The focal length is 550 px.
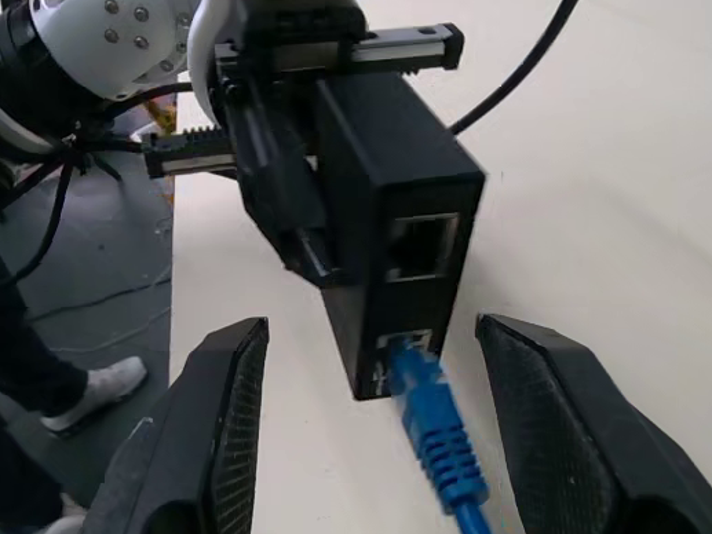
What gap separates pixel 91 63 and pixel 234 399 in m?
0.199

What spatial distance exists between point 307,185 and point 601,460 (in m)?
0.085

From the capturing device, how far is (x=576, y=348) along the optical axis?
0.080 m

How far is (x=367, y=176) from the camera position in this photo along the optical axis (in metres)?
0.100

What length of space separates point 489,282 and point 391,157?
0.170 meters

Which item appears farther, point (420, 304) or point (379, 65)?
point (379, 65)

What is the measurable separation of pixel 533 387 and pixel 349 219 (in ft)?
0.166

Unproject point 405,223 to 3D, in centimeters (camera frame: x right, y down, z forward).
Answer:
(0.9, -0.8, 10.2)

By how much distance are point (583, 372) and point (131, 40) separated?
20.9 cm

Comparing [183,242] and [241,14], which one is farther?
[183,242]

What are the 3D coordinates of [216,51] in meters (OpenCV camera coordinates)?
(-0.038, -0.059, 0.148)

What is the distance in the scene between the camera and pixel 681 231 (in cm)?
26.0

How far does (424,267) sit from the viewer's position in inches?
4.28

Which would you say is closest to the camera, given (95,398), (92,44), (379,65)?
(379,65)

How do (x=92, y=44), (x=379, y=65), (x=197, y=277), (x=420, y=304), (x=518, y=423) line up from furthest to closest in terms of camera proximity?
(x=197, y=277)
(x=92, y=44)
(x=379, y=65)
(x=420, y=304)
(x=518, y=423)

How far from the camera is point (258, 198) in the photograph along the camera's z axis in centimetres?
12.9

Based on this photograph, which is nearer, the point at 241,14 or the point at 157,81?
the point at 241,14

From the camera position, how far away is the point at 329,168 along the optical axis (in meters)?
0.120

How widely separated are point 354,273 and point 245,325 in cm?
2.6

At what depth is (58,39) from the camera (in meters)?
0.209

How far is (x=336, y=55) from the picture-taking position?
145 mm

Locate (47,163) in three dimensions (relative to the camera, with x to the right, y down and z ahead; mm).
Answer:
(-149, -50, 252)

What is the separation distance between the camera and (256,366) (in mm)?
100
